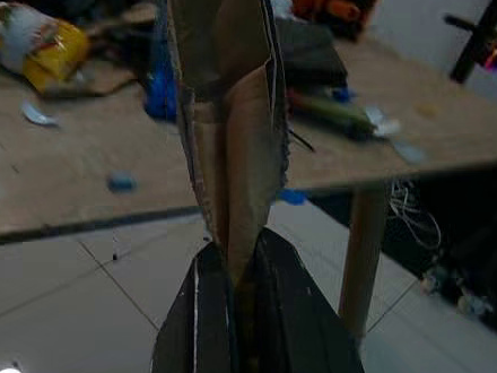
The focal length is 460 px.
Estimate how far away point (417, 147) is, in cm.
50.1
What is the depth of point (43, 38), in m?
0.411
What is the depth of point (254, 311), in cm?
8.7
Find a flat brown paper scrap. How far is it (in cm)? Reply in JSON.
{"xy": [230, 107], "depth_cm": 10.9}
